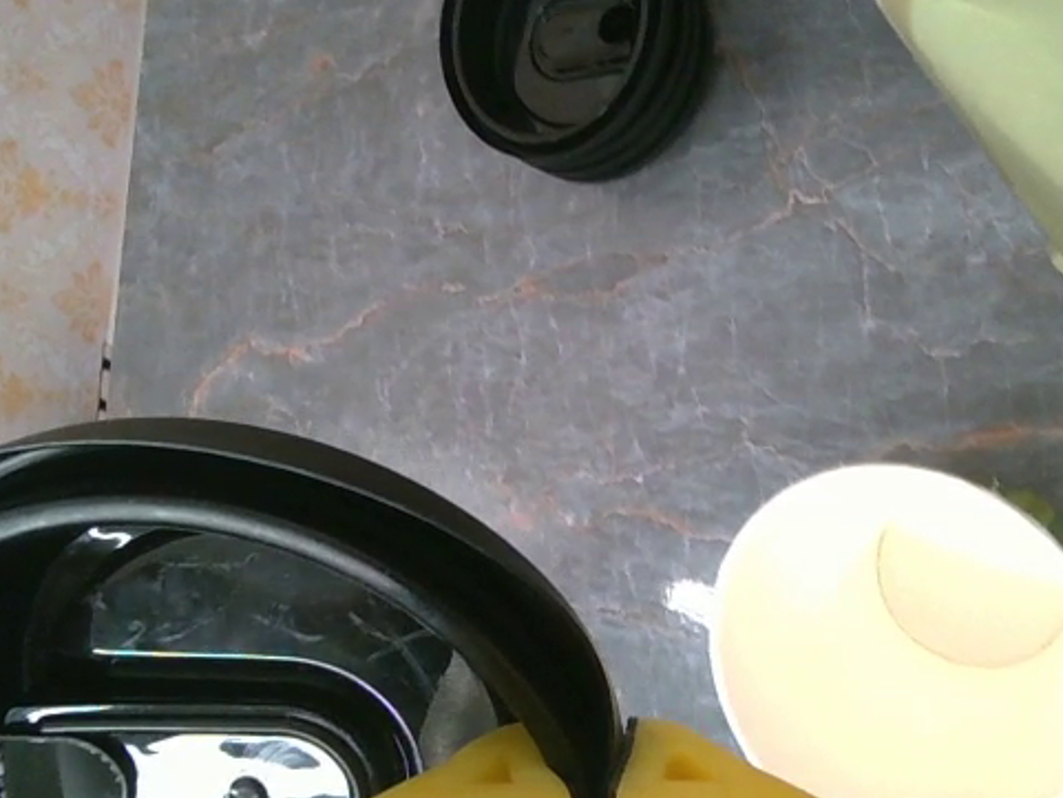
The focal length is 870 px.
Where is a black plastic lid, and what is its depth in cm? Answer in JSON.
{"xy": [577, 25], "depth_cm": 30.1}
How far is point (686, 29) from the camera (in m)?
0.288
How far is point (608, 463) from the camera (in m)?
0.358
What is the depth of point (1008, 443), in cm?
27.5
